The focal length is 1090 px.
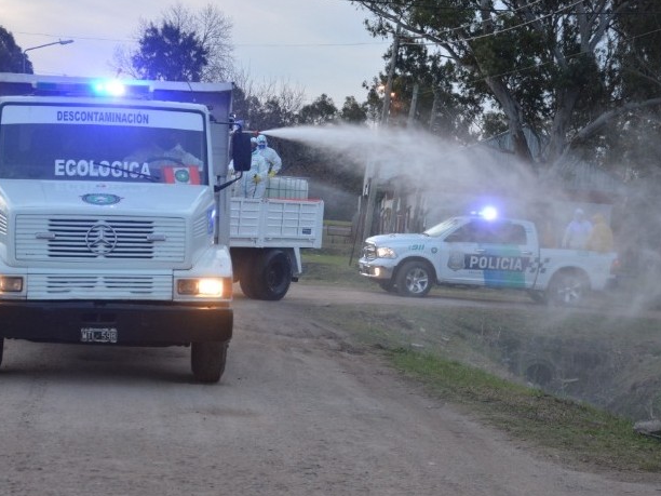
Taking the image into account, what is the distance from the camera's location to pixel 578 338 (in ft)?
69.4

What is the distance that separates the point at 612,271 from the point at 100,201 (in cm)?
1770

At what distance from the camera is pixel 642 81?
32.6m

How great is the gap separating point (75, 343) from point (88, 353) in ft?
8.80

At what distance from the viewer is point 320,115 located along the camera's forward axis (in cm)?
6433

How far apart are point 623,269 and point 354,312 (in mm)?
12702

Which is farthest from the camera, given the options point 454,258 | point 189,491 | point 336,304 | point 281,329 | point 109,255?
point 454,258

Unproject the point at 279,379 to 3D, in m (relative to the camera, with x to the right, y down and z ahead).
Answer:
(-0.53, 1.35, 11.18)

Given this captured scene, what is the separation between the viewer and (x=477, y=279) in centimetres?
2457

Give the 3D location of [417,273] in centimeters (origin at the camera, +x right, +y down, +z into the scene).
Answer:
(195, 58, 2443)

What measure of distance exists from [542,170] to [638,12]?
221 inches

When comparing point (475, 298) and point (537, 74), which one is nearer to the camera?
point (475, 298)

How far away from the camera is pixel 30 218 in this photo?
9.66 m

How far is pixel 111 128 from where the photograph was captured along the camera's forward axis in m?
10.8

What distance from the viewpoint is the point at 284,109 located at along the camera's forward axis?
62877 millimetres

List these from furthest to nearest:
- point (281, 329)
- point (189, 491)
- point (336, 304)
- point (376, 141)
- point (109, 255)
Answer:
1. point (376, 141)
2. point (336, 304)
3. point (281, 329)
4. point (109, 255)
5. point (189, 491)

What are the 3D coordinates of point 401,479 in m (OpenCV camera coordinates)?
(0.47, 1.53, 7.22)

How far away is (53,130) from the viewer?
10690mm

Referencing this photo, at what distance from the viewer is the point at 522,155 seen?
3525 cm

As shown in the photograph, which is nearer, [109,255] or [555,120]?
[109,255]

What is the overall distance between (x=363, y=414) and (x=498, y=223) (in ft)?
50.6

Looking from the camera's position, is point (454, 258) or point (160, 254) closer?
point (160, 254)

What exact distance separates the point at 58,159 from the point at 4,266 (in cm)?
141
